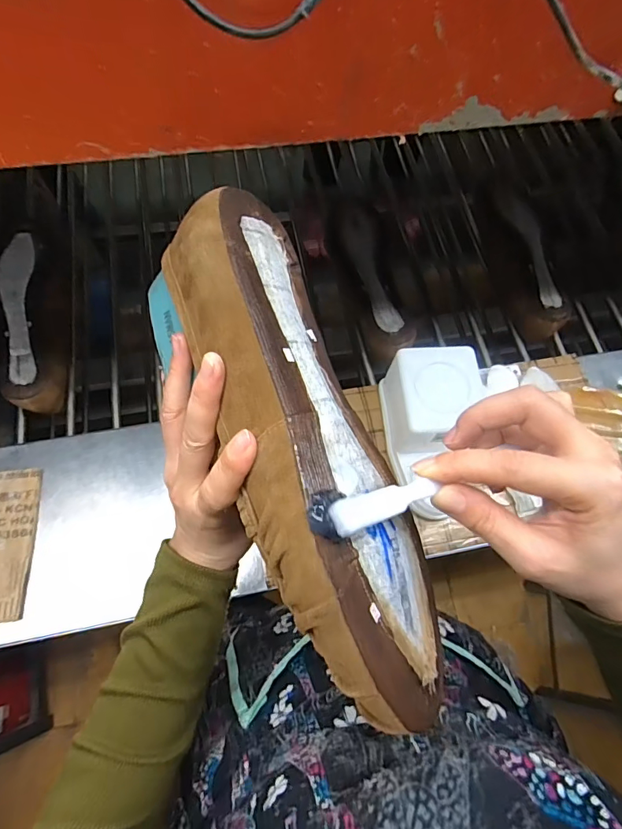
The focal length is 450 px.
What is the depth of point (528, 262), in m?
0.68
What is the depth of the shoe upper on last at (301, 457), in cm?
24.2
